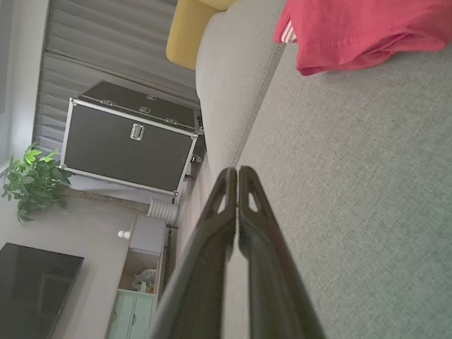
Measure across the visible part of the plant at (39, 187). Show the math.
Actual size: about 64.0 cm
Opposite edges: (19, 158), (52, 206)
Size in pixels = sqrt((52 - 19)^2 + (206 - 158)^2) = 58 px
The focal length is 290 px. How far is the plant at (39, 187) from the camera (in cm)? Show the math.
Depth = focal length * actual size / size in pixels = 290 * 64.0 / 58 = 320.0 cm
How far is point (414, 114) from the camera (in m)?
0.153
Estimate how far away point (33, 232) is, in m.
2.929
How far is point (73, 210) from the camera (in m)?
3.406
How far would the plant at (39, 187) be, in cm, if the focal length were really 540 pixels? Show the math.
Depth = focal length * actual size / size in pixels = 540 * 64.0 / 58 = 595.9 cm
